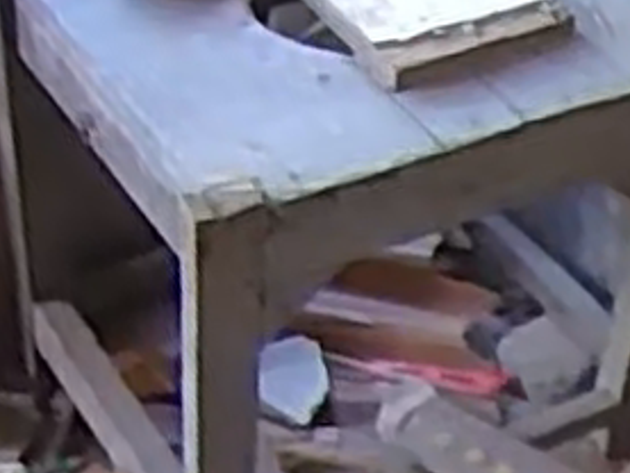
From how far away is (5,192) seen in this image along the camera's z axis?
1356 mm

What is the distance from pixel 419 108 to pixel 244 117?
12.0 centimetres

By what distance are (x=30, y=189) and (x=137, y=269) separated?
0.109 metres

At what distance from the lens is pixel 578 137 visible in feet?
3.492

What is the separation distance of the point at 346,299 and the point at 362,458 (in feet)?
0.692

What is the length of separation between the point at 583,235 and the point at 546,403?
181 mm

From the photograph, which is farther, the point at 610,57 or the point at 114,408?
the point at 114,408

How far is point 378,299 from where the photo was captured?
1525 millimetres

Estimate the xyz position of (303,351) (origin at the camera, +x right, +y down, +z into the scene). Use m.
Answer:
(-0.010, 0.105, 1.475)

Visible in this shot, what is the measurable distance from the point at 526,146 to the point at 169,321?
449 mm

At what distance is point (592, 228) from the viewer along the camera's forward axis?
1293 millimetres

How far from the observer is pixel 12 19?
1210mm

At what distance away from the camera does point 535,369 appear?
4.865ft

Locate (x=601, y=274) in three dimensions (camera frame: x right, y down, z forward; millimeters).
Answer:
(240, 32, 1330)

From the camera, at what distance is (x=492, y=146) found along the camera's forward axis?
3.433ft

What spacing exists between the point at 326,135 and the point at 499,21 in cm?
18.3

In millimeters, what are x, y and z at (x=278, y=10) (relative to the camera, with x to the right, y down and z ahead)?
(-27, -169, 1199)

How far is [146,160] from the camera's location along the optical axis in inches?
42.26

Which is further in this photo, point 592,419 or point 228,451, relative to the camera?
point 592,419

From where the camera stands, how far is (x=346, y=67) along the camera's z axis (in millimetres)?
1112

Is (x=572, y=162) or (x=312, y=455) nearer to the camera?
(x=572, y=162)
